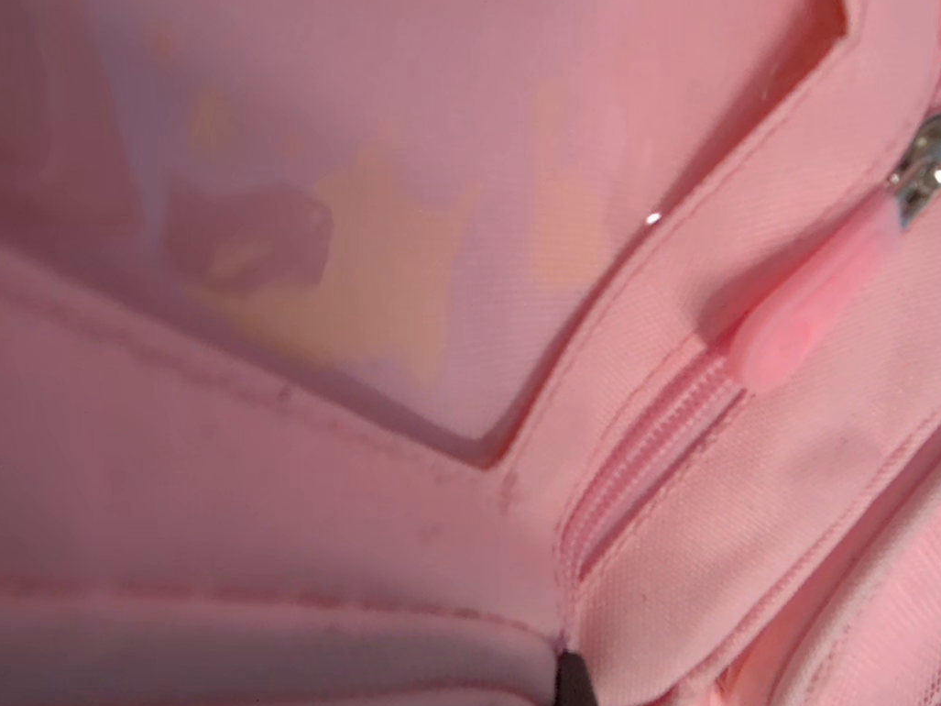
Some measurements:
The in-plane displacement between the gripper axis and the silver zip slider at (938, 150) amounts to 5.6 centimeters right and 6.7 centimeters up.
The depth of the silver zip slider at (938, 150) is 8.4 centimeters.
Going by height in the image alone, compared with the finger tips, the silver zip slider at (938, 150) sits higher.
